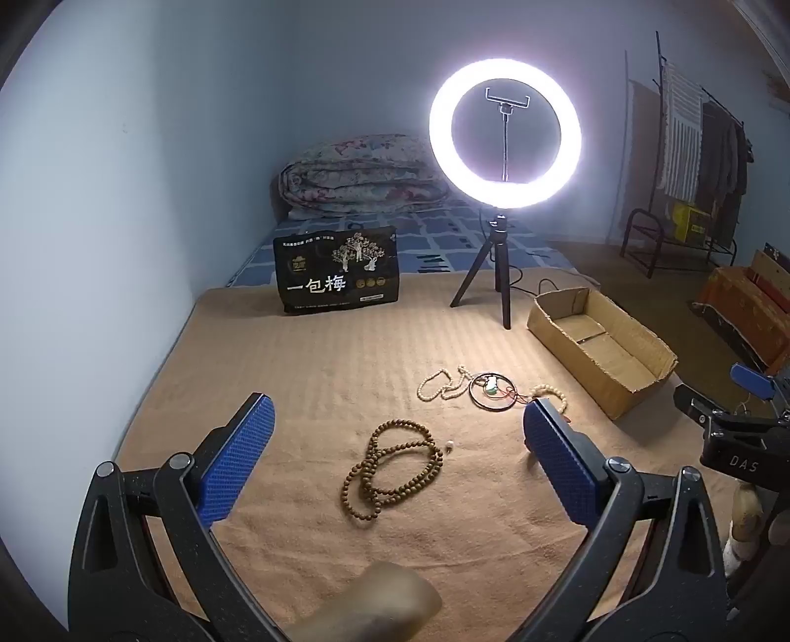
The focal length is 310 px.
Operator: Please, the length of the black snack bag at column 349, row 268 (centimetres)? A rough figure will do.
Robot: 23
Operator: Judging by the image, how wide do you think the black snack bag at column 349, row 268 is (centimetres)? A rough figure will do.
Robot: 15
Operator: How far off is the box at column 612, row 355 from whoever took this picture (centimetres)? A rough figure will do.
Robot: 44
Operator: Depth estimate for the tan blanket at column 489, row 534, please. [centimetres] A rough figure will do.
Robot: 24
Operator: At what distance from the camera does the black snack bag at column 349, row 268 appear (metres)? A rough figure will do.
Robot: 0.57
